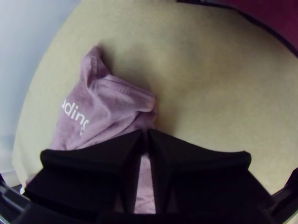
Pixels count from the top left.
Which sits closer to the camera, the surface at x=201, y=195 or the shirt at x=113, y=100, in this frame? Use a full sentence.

Of the surface at x=201, y=195 and the shirt at x=113, y=100, the lower depth value goes to the surface at x=201, y=195.

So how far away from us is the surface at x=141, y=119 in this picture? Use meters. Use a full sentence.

The estimated depth of the surface at x=141, y=119 from the camera is 0.128 m.

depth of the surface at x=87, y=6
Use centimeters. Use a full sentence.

From the viewpoint of this photo, the surface at x=87, y=6 is 15.5 cm away.

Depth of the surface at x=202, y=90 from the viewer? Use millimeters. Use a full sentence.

In this image, the depth of the surface at x=202, y=90 is roughly 121 mm.

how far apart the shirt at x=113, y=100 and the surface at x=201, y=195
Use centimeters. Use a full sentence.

The estimated distance from the surface at x=201, y=195 to the shirt at x=113, y=100 is 11.4 cm.

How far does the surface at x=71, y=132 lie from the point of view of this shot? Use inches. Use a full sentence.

The surface at x=71, y=132 has a depth from the camera of 6.3 in.

